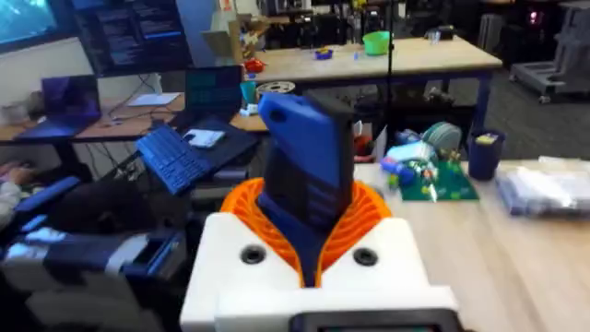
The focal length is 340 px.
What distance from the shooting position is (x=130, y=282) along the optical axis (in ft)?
1.17

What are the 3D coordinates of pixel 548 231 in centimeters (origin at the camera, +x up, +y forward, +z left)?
(-12.5, 59.4, -44.0)

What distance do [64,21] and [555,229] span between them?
3.02m

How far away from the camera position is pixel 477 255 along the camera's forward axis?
562 mm

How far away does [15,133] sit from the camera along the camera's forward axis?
168.7 centimetres

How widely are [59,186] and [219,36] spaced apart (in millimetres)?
1402

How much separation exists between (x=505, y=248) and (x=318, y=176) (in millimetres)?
551

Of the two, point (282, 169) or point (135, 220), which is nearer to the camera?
point (282, 169)

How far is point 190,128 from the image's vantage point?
118.0 centimetres

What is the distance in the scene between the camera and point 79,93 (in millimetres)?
1825

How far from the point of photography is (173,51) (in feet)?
5.82

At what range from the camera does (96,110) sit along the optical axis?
1826 mm

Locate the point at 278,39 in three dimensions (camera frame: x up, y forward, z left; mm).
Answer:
(1441, 3976, 236)

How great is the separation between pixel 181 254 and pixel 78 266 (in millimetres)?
117

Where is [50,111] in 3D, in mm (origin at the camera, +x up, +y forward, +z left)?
(277, 1851, 1367)

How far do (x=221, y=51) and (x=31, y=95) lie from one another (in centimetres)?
114.0

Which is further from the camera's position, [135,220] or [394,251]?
[135,220]

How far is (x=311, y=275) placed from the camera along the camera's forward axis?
0.553 feet

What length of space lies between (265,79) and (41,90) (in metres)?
1.22

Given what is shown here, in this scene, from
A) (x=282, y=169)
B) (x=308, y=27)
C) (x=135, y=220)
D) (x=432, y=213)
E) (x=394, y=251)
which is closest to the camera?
(x=394, y=251)

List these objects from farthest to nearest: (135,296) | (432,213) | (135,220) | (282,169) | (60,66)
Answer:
(60,66) > (135,220) > (432,213) > (135,296) > (282,169)

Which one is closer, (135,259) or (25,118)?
(135,259)

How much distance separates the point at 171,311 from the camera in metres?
0.36
